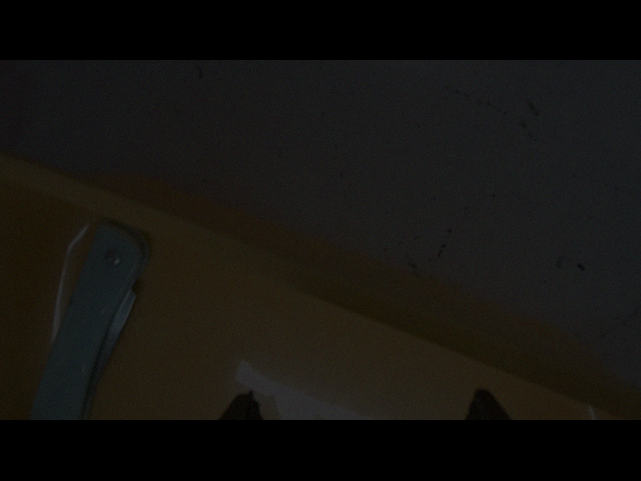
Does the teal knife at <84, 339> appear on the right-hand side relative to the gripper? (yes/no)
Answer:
No
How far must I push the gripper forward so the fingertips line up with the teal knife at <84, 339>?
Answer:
2.2 inches
